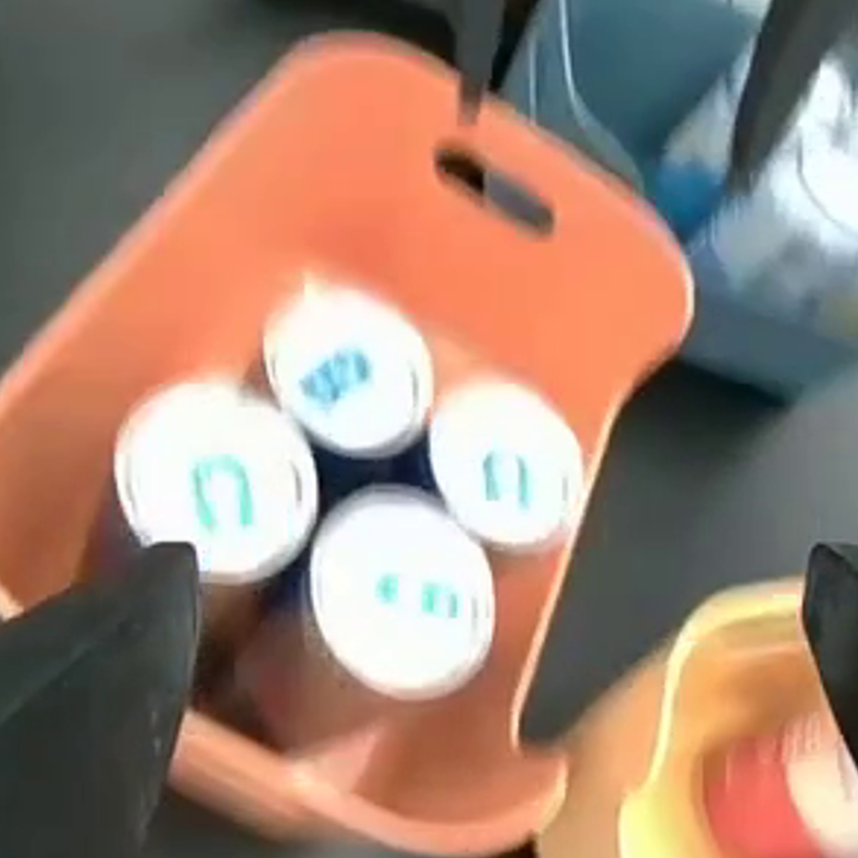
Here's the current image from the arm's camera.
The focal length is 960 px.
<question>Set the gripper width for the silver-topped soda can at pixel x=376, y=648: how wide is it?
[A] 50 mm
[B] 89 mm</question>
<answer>A</answer>
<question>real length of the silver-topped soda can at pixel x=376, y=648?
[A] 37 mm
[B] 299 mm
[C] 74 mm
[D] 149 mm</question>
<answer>C</answer>
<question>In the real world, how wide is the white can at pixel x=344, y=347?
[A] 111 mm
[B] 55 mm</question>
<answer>B</answer>
